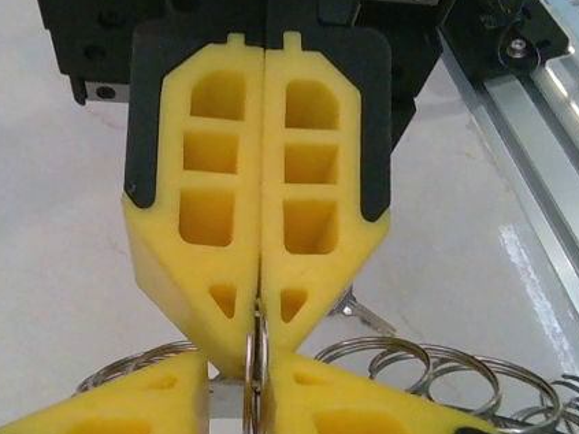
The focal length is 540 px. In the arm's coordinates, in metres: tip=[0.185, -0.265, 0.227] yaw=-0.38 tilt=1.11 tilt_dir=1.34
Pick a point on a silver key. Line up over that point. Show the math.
Silver key: pixel (375, 322)
Where the gripper would land: (234, 378)
Offset right in the image: about 0.021 m
Offset up in the image: about 0.089 m
Image right, in the arm's axes = (cos(yaw), sin(yaw)) = (cos(-0.38), sin(-0.38)) = (0.929, -0.371)
Image up, in the arm's axes = (-sin(yaw), cos(yaw)) = (0.371, 0.929)
Move = offset right * image right + offset up * image up = 0.021 * (0.929, -0.371) + 0.089 * (0.371, 0.929) = (0.053, 0.075) m
Target = tip + move = (0.185, -0.265) + (0.053, 0.075) = (0.238, -0.190) m
Distance to move = sqrt(0.053^2 + 0.075^2) = 0.092 m
Lined up already (within 0.02 m)? 0.092 >= 0.02, so no
